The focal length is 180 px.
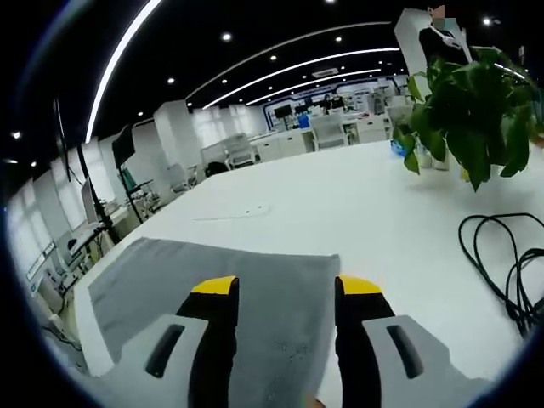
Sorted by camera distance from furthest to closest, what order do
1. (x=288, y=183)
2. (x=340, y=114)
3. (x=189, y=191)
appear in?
(x=340, y=114), (x=189, y=191), (x=288, y=183)

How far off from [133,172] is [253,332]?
16.874 ft

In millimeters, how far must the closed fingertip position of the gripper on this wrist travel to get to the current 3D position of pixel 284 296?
106

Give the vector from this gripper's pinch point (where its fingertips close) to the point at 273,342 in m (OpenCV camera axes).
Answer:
(-0.020, 0.101, 0.020)

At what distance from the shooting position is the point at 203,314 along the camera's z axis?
2.43 inches

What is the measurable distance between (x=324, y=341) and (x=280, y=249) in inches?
7.01

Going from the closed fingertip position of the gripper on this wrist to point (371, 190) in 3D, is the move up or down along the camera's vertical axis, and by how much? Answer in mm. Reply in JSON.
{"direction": "up", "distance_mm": 73}

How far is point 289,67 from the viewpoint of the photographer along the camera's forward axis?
4.021 metres

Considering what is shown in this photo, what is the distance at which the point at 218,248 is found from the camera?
0.352m

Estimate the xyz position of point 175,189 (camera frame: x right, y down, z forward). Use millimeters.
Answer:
(-2064, -167, 3080)

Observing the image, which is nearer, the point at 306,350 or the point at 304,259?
the point at 306,350

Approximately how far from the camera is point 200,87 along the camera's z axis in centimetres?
367.9

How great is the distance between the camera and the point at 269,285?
23.1 cm

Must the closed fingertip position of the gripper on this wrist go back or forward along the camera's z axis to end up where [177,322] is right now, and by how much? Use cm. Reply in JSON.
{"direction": "back", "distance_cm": 7.6}

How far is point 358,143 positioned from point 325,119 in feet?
1.904

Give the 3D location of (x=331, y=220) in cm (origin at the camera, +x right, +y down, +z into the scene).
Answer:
(9.6, 4.2, 33.2)

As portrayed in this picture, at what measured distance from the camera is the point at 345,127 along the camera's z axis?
7.612 feet

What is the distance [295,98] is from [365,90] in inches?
97.63

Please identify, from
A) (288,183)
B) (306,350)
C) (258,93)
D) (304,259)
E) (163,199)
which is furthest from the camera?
(258,93)

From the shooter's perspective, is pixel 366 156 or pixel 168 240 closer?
pixel 168 240

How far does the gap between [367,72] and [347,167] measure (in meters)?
6.382

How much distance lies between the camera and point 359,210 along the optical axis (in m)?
0.330

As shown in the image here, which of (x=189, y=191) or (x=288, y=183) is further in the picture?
(x=189, y=191)

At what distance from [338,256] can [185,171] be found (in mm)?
3881

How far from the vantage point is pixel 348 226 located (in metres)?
0.298

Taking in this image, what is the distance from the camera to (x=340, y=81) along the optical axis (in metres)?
4.926

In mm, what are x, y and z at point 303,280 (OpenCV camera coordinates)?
(30, 110, 223)
